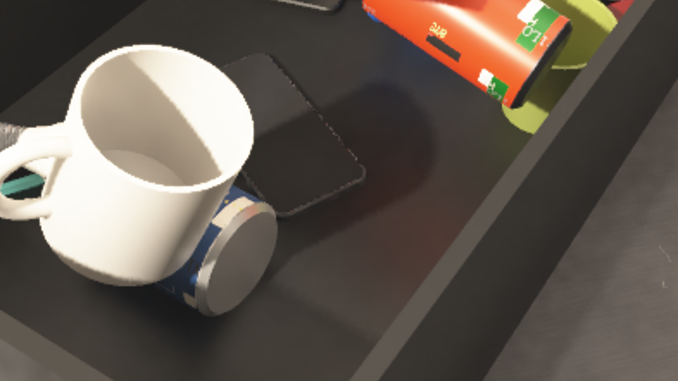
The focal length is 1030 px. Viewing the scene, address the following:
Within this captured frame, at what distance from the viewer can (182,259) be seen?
0.56m

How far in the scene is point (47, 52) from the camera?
76.3 centimetres

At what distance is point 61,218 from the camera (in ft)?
1.73

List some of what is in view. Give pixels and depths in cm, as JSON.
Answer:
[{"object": "phone", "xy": [290, 143], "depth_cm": 71.6}, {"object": "mug", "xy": [145, 137], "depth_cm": 58.2}]

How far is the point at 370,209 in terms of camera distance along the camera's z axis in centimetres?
68.7

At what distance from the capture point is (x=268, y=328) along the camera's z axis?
2.067 ft

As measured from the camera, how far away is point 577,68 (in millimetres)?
659
